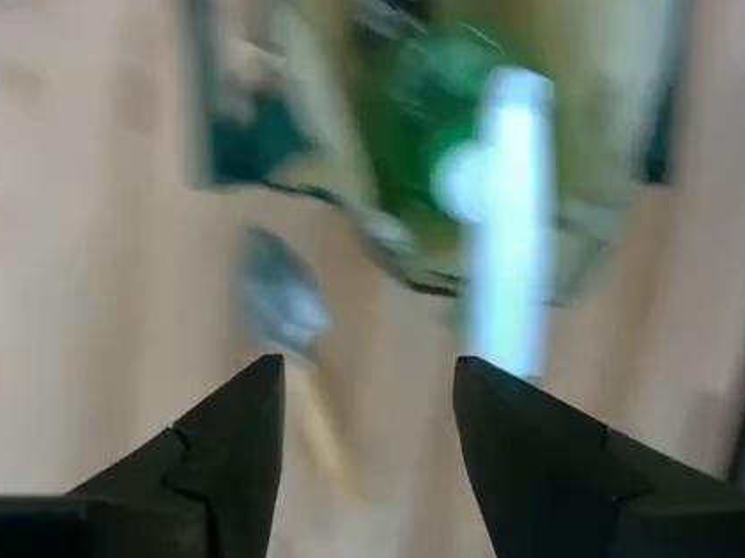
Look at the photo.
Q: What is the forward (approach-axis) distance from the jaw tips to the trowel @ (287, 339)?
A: 21.1 cm.
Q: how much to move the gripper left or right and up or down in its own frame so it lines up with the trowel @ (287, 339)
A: Left by 3.0 cm, down by 9.3 cm.
